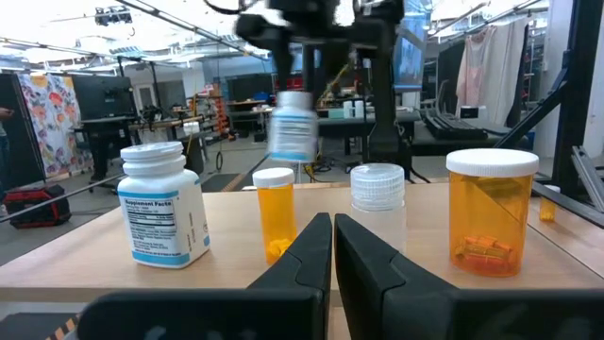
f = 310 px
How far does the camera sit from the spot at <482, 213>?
6.7 inches.
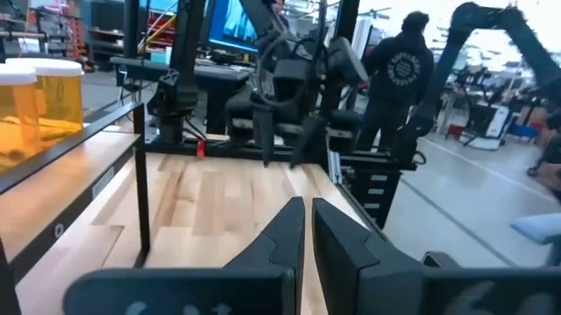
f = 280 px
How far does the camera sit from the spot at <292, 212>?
3.5 inches.
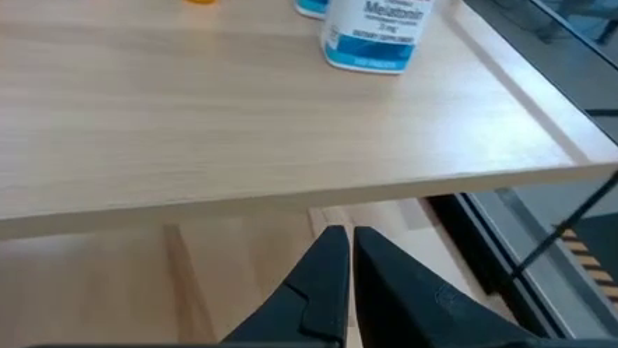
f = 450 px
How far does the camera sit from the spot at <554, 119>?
10.6 inches.
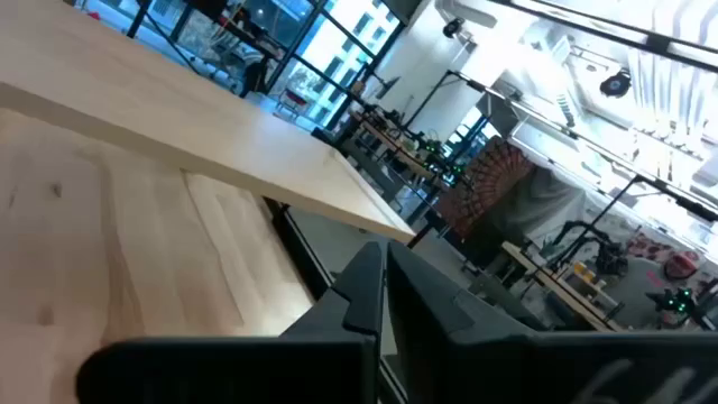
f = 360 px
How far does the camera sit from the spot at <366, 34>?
148.4 inches.
